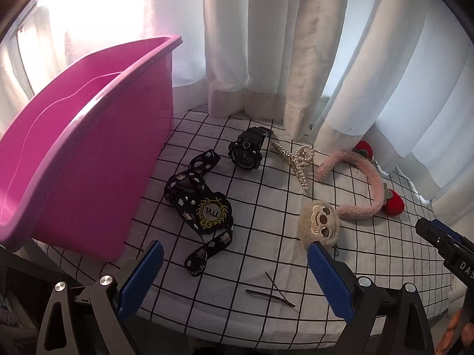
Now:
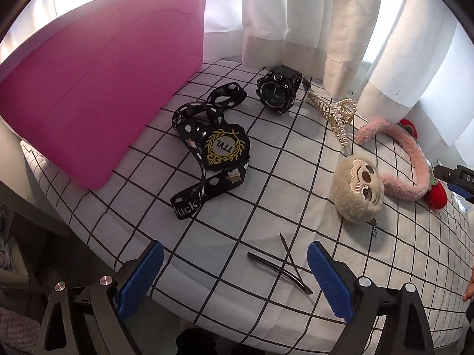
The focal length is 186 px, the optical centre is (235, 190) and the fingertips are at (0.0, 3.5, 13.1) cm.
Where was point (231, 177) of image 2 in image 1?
[223, 240]
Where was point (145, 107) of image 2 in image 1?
[137, 181]
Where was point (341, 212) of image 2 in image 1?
[306, 248]
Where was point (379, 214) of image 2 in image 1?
[339, 238]
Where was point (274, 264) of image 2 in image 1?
[265, 293]
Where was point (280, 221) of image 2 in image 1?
[264, 262]
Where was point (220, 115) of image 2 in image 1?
[203, 183]
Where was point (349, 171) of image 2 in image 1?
[309, 218]
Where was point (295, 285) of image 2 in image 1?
[282, 303]
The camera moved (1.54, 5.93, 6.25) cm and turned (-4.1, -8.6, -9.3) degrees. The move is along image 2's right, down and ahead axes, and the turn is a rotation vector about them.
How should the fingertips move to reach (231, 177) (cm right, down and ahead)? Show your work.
Match in image 1: (223, 240)
Lens distortion: small
Without the rotation = (223, 240) rotated by (4.1, 8.6, 9.3) degrees = (244, 226)
Shift in y = 226 - 177 = 49 px
Pixels from centre = 226 - 190 = 36 px
Depth = (focal length · move down - pixels from centre · move ahead) / shift = (186 · 5.93 - 36 · 6.25) / 49 = (1102.98 - 225) / 49 = 877.98 / 49 = 17.9 cm
Right of the camera = (x - centre x) · depth / focal length = (231 - 235) · 17.9 / 186 = -0.4 cm
Down from the camera = (y - centre y) · depth / focal length = (177 - 190) · 17.9 / 186 = -1.3 cm
From the fingertips = (right, down, depth) - fingertips = (-0.4, -1.3, 17.9) - (0.0, 3.5, 13.1) = (-0.4, -4.8, 4.8) cm
Between the fingers? no
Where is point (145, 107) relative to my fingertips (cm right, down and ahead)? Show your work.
Match in image 1: (137, 181)
Lens distortion: too large to triangulate
Depth ≈ 20.6 cm
Right of the camera ≈ -11.8 cm
Down from the camera ≈ -10.8 cm
From the fingertips = (right, down, depth) - fingertips = (-11.8, -10.8, 20.6) - (0.0, 3.5, 13.1) = (-11.8, -14.3, 7.5) cm
Between the fingers? no
